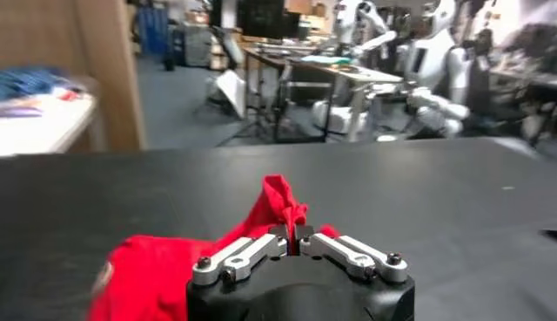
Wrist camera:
Q1. Is pixel column 386, row 78 nearer than 1 meter to the camera or not?
A1. No.

Q2. Need depth of pixel column 510, row 269 from the camera. Tell me briefly.
A2. Depth: 0.37 meters.

Q3. Which is closer to the camera if you compare pixel column 343, row 71 and pixel column 345, row 133? Tell me briefly.
A3. pixel column 343, row 71

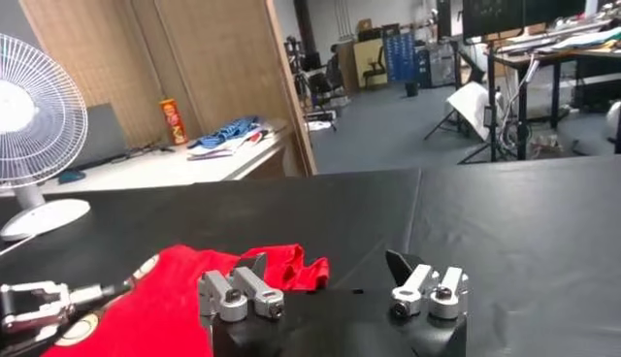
Q4. Is pixel column 137, row 214 nearer than 0.5 meters to the camera or not?
A4. No.

Q5. Need depth of pixel column 68, row 241 from the camera. Tell me briefly.
A5. Depth: 0.66 meters.

Q6. Which is closer to the camera if you compare pixel column 350, row 65 and pixel column 400, row 178? Tell me briefly.
A6. pixel column 400, row 178

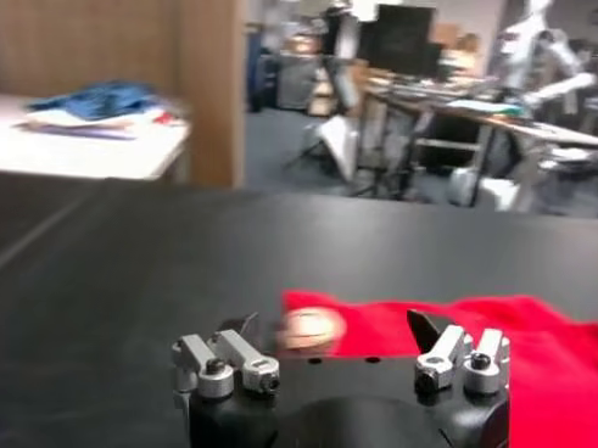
Q7. Is pixel column 172, row 87 nearer than 0.55 meters to the camera or not?
A7. No.

Q8. Need depth of pixel column 262, row 345 from the camera. Tell me briefly.
A8. Depth: 0.31 meters.

Q9. Which is closer to the camera if you compare pixel column 56, row 28 and pixel column 112, row 258? Tell me briefly.
A9. pixel column 112, row 258

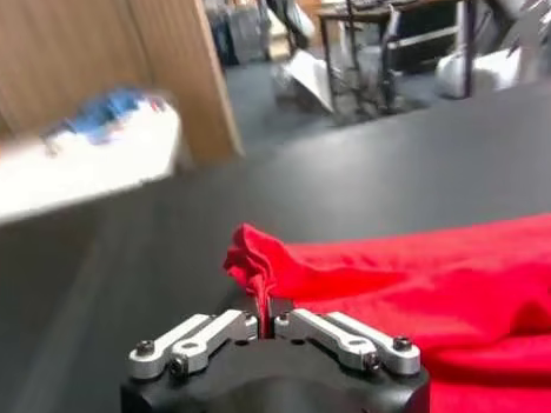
Q10. Is pixel column 70, row 146 nearer than 0.58 meters to the camera or not?
A10. No.

Q11. Need depth of pixel column 100, row 118 from the camera. Tell me briefly.
A11. Depth: 0.81 meters.

Q12. Which is closer to the camera if you compare pixel column 226, row 77 and pixel column 444, row 285? Tell me briefly.
A12. pixel column 444, row 285

